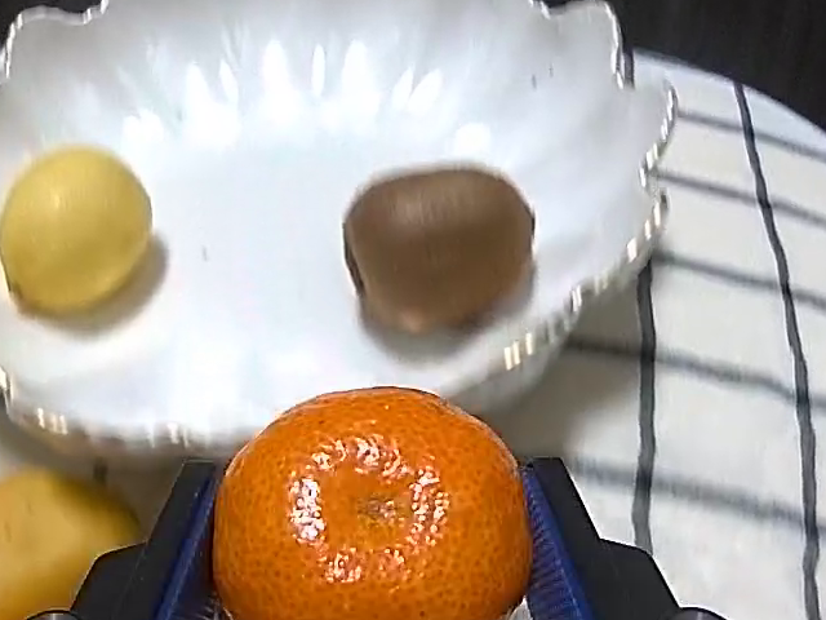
which is deeper the white bowl at (261, 83) or the kiwi at (433, 240)
A) the kiwi
B) the white bowl
B
Say the depth of the lemon at (74, 224).
A) 15 in
B) 10 in
B
I'm wondering whether the kiwi at (433, 240) is less wide than 3 in.
A) No
B) Yes
B
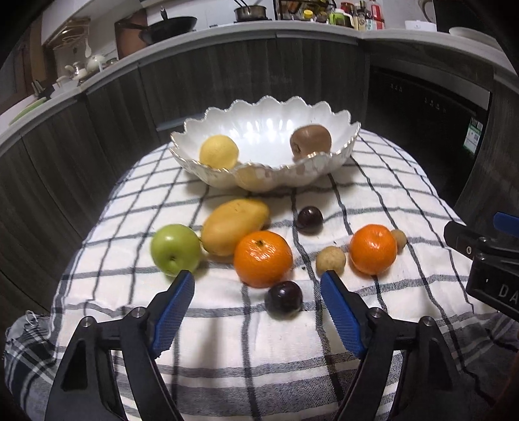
which is deeper the green apple at (175, 249) or the lemon at (219, 151)
A) the lemon
B) the green apple
A
Say the depth of the mango at (236, 218).
A) 4 in
B) 14 in
C) 7 in
D) 26 in
C
I'm wondering whether the dark plum at (283, 299) is less wide than 2 in.
A) Yes
B) No
A
